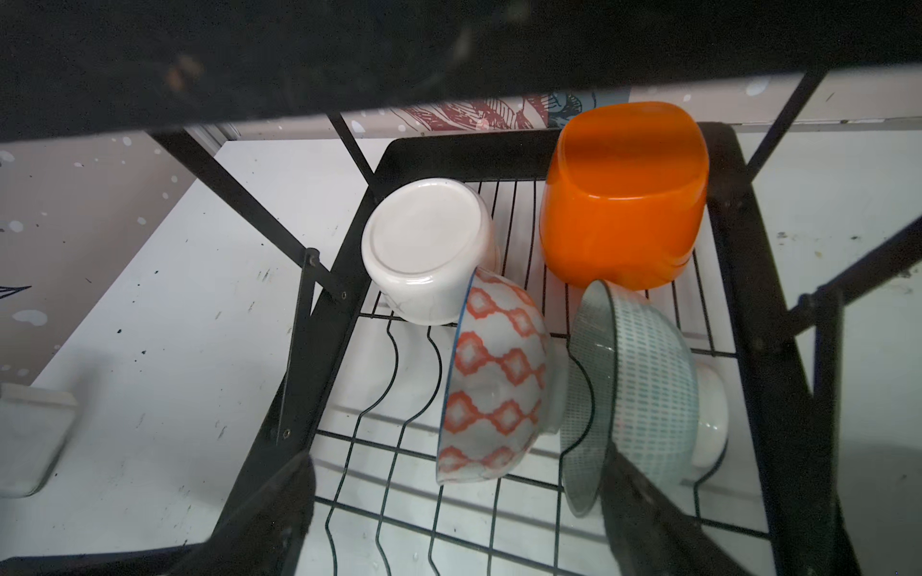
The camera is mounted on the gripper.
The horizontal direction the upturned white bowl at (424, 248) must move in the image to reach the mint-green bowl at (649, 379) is right.
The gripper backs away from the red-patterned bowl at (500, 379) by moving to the left.
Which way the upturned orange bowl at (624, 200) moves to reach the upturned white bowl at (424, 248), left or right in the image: left.
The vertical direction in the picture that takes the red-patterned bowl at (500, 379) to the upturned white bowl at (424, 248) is up.
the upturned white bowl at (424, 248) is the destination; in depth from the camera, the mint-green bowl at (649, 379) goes farther
